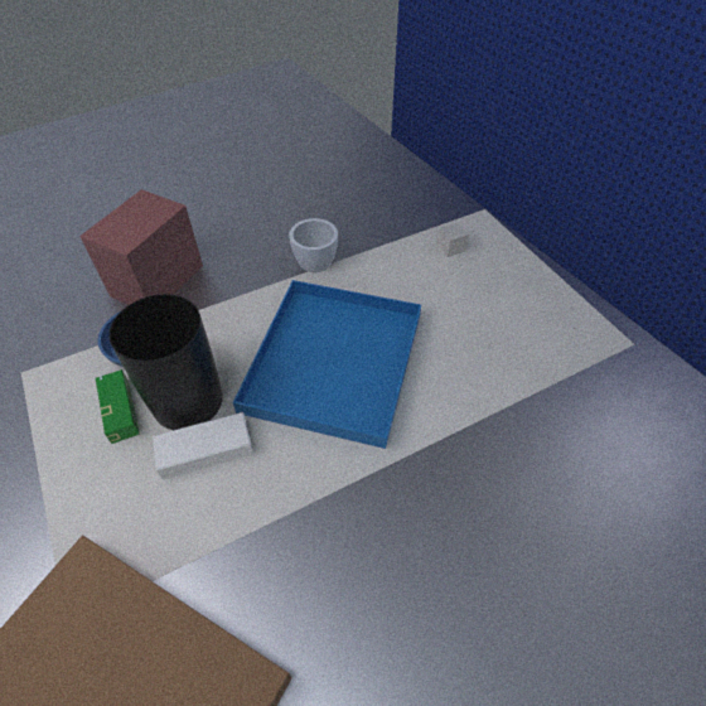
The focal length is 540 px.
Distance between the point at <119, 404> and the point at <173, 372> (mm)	93
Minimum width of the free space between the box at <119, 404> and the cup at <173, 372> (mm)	13
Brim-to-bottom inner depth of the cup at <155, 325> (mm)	97
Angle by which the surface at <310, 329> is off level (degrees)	0
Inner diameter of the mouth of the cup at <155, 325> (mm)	64
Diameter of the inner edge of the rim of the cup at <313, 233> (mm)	43
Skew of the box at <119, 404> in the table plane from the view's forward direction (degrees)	24
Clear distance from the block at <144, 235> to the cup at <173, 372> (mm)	84
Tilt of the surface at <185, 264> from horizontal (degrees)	90
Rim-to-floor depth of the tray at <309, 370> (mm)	15
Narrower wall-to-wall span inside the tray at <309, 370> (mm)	129
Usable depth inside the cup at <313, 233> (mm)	34
